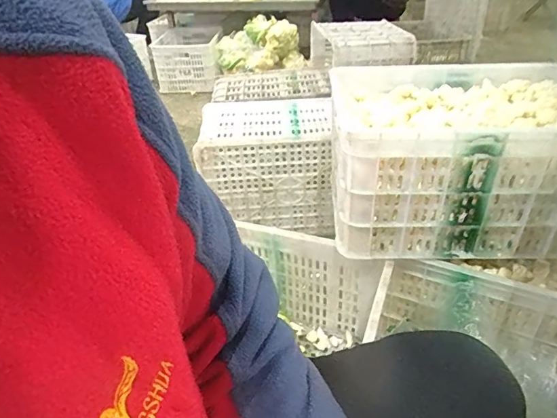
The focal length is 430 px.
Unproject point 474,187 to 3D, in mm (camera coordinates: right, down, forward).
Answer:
(355, -39, 765)

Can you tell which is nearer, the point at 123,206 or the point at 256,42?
the point at 123,206

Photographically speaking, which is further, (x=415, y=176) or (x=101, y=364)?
(x=415, y=176)

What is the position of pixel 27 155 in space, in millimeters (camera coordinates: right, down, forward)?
(-90, -19, 159)

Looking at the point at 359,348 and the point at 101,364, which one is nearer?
the point at 101,364

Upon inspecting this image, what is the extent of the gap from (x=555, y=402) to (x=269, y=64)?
7.541 ft

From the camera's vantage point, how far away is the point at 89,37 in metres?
0.175

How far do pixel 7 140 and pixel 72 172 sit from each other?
0.024 m

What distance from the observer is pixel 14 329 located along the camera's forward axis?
0.147 metres

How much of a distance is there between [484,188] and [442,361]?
1.428ft

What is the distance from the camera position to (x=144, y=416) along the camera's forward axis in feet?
0.558

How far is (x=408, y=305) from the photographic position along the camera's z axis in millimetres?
953

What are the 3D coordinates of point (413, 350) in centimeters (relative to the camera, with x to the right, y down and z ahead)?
(14.2, 14.8, 44.6)

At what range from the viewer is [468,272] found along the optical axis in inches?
33.47

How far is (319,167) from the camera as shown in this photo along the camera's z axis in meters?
1.257

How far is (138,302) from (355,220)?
0.665m

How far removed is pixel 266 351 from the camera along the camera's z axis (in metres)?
0.334

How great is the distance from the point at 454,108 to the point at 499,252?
31.2 centimetres

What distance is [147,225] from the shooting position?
0.189 metres

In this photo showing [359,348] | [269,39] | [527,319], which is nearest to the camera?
[359,348]

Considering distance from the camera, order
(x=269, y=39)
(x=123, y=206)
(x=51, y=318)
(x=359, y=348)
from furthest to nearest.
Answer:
(x=269, y=39), (x=359, y=348), (x=123, y=206), (x=51, y=318)

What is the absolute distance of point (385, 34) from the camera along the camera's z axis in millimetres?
1568

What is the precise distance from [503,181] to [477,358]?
17.45 inches
